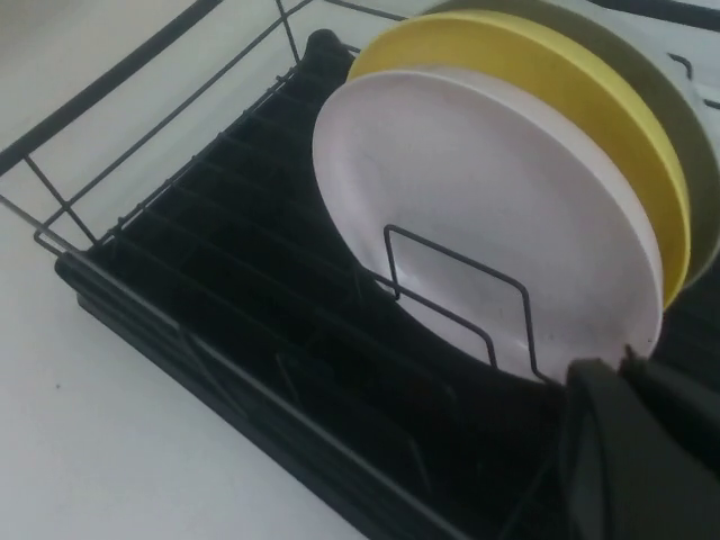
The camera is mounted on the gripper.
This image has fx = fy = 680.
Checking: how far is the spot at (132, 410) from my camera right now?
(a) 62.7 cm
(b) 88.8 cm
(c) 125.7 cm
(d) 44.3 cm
(d) 44.3 cm

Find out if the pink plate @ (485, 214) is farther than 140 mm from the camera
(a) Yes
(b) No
(a) Yes

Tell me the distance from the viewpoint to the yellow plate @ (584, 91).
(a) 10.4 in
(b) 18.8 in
(a) 10.4 in

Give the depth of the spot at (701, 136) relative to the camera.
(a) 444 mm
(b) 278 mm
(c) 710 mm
(b) 278 mm

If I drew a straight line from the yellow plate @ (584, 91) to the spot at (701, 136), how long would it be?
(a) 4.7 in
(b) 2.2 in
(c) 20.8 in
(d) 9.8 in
(b) 2.2 in

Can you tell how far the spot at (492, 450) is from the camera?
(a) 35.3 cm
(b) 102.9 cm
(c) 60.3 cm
(a) 35.3 cm

